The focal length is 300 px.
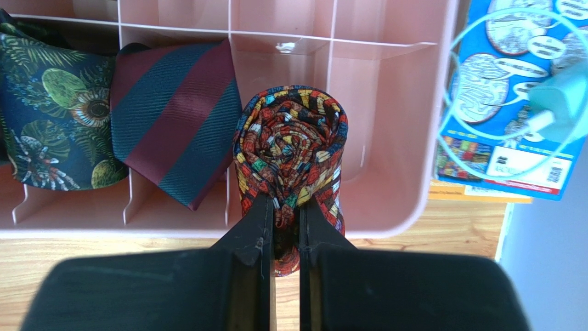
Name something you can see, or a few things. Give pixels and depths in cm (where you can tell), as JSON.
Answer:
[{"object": "rolled tie", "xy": [291, 148]}, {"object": "pink divided tray", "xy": [387, 207], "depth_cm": 20.5}, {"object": "blue booklet", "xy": [514, 104], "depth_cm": 21.1}, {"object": "maroon-and-teal striped tie", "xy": [172, 121]}, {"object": "dark leaf-print tie", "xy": [55, 117]}]

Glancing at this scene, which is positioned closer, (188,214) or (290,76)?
(188,214)

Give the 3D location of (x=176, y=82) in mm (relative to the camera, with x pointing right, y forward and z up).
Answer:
(-61, 157, 44)

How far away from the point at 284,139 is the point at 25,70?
118mm

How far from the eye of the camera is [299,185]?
0.385 ft

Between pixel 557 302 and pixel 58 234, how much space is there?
40.1 cm

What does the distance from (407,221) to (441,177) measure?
0.052m

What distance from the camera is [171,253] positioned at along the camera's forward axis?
3.4 centimetres

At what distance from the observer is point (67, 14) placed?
204 mm

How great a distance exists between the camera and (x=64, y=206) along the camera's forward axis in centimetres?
17.9

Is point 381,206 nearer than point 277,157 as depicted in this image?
No

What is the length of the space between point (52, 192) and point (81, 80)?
0.288 ft

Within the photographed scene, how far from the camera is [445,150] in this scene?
19.3 cm

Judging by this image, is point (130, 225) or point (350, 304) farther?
point (130, 225)

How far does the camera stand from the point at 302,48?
8.17 inches

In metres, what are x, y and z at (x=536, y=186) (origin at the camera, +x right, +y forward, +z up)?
(0.192, 0.229, -0.017)

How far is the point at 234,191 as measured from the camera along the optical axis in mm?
201

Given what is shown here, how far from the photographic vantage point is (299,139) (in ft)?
0.433
